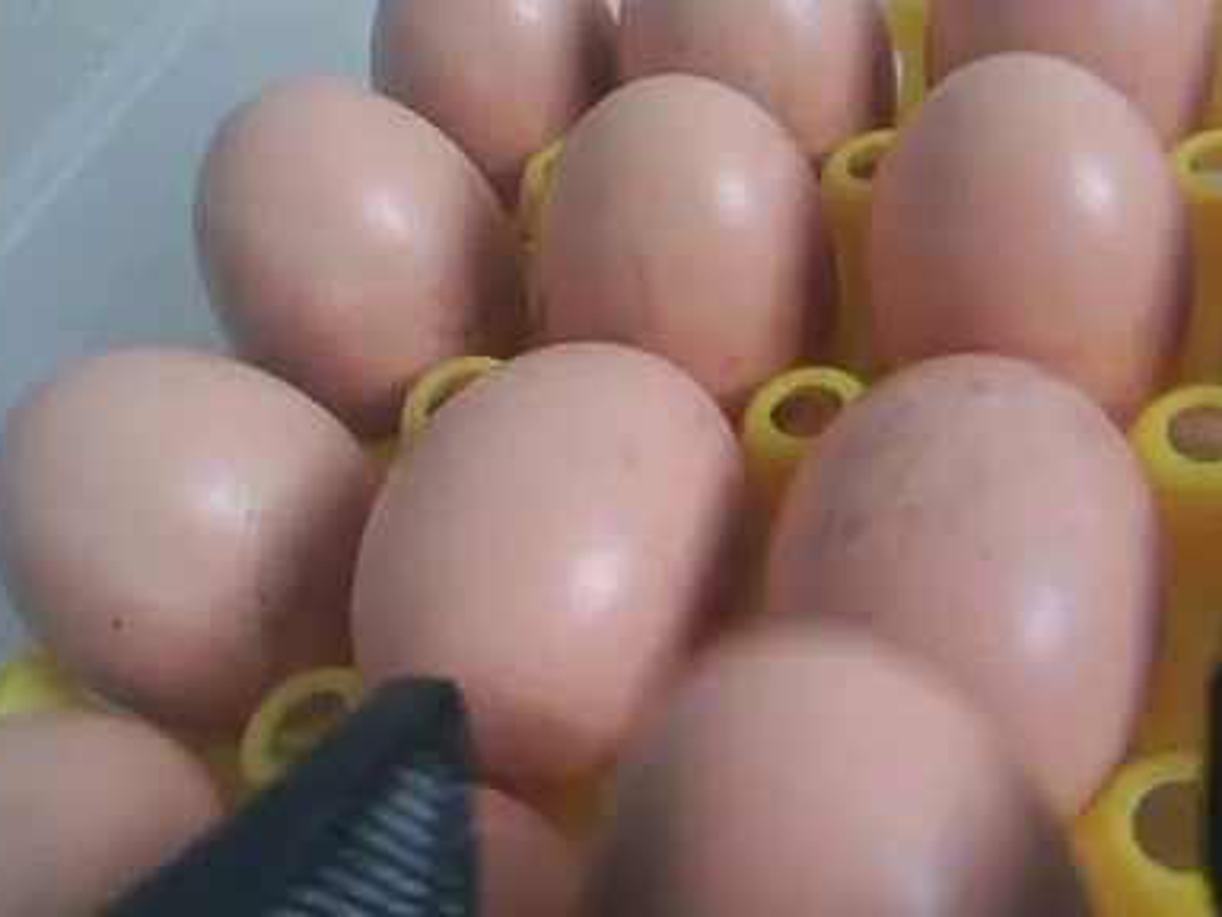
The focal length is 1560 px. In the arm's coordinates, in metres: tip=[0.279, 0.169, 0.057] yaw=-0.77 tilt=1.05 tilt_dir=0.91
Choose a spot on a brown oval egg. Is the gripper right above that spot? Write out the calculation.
Brown oval egg: at (179, 501)
Going straight down, the gripper lands at: (835, 788)
Offset right in the image: about -0.079 m
Offset up in the image: about 0.050 m
Image right, in the arm's axes = (cos(yaw), sin(yaw)) = (cos(-0.77), sin(-0.77)) = (0.718, -0.696)
Image up, in the arm's axes = (-sin(yaw), cos(yaw)) = (0.696, 0.718)
Move = offset right * image right + offset up * image up = -0.079 * (0.718, -0.696) + 0.050 * (0.696, 0.718) = (-0.022, 0.091) m
New position = tip + move = (0.279, 0.169) + (-0.022, 0.091) = (0.257, 0.260) m
Length of the move = sqrt((-0.022)^2 + 0.091^2) = 0.094 m
Lined up (within 0.02 m)? 0.094 >= 0.02, so no
